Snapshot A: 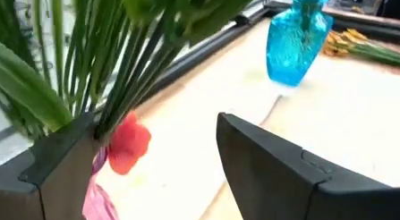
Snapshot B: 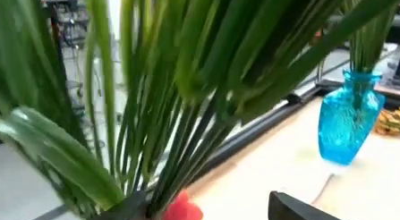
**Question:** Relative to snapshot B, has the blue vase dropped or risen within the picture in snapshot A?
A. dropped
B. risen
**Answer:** B

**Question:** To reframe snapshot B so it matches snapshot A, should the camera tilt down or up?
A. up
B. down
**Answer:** B

